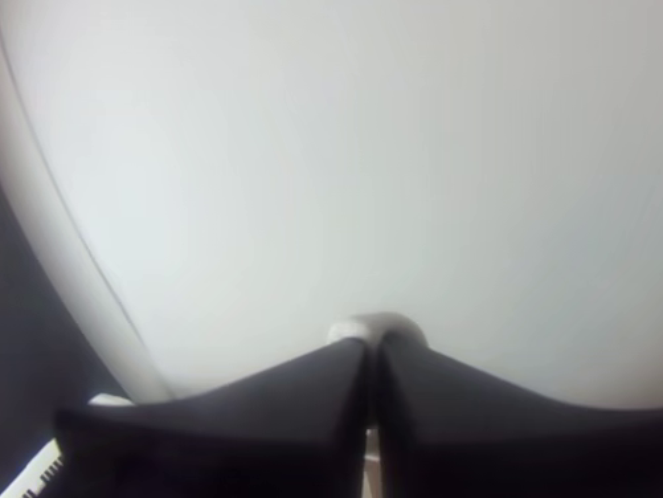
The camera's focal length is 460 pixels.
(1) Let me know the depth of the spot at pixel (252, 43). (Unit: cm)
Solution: roughly 50.8 cm
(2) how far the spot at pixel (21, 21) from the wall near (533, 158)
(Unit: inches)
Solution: roughly 43.0 in
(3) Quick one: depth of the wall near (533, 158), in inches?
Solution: roughly 16.1 in
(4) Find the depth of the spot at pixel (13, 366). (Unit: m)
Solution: roughly 1.358 m
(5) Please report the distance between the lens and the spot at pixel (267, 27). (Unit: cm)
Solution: roughly 48.4 cm
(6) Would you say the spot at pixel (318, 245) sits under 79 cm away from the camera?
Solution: yes
